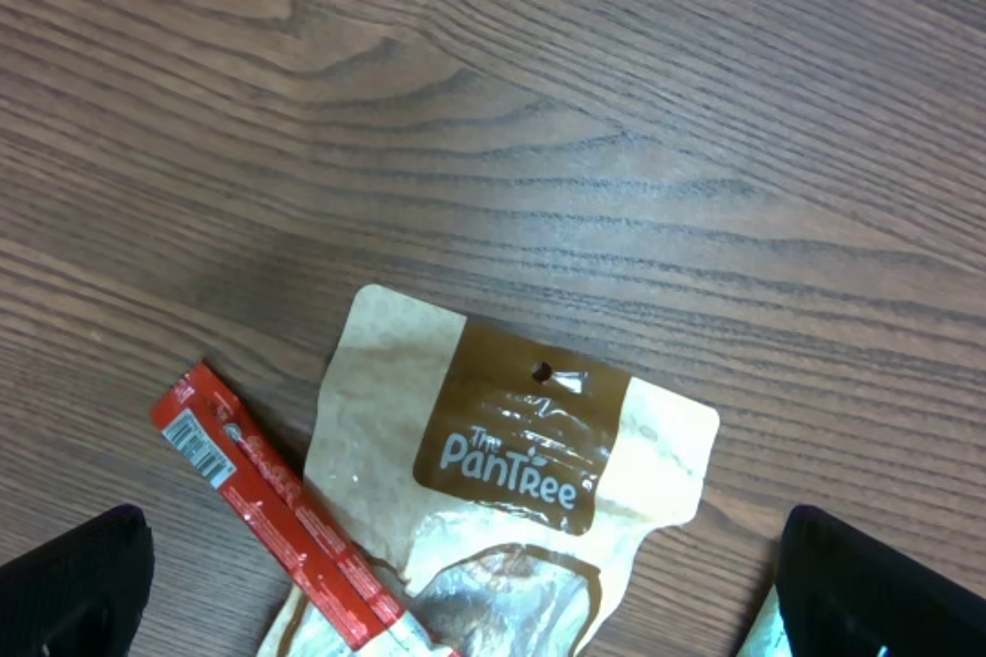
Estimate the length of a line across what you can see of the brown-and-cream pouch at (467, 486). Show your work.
Real size ≈ 13.6 cm
Opposite edges: (315, 434), (640, 545)
Size in pixels = √((640 - 315)² + (545 - 434)²) = 343 px
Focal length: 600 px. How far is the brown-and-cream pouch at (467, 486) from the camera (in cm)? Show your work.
Depth = focal length · real size / size in pixels = 600 · 13.6 / 343 = 23.8 cm
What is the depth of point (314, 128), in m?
0.222
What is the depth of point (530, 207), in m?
0.228
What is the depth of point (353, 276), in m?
0.231
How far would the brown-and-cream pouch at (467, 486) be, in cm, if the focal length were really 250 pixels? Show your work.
Depth = focal length · real size / size in pixels = 250 · 13.6 / 343 = 9.9 cm
